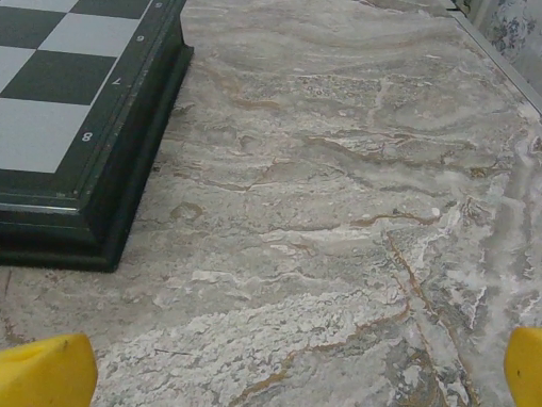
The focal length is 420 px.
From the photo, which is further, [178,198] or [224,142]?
[224,142]

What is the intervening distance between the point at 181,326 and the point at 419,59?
10.05 inches

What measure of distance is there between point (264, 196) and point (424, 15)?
10.12 inches

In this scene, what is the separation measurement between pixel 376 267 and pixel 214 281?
2.80 inches

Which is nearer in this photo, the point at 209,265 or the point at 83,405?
the point at 83,405

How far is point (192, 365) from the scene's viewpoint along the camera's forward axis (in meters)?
0.155

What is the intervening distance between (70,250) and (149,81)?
90mm

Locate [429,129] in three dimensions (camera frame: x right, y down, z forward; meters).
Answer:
(0.098, -0.046, 0.250)

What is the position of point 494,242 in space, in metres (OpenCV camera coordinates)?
(0.109, 0.019, 0.196)

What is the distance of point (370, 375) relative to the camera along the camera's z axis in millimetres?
154

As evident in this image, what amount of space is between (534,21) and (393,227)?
309mm

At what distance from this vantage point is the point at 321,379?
15.3 centimetres

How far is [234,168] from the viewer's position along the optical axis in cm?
22.0

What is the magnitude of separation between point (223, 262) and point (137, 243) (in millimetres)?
39

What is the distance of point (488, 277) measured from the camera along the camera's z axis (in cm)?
18.3

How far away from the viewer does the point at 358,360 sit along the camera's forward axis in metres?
0.158

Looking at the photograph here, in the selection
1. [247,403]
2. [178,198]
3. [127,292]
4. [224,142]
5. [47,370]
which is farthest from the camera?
[224,142]

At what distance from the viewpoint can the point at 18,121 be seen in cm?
17.5

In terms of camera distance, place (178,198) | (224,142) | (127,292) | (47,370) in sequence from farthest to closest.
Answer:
(224,142), (178,198), (127,292), (47,370)

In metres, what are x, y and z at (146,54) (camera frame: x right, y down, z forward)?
(-0.063, -0.075, 0.212)

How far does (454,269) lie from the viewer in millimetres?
186

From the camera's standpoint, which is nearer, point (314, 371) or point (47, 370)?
point (47, 370)

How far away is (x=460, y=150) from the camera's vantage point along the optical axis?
23.8cm
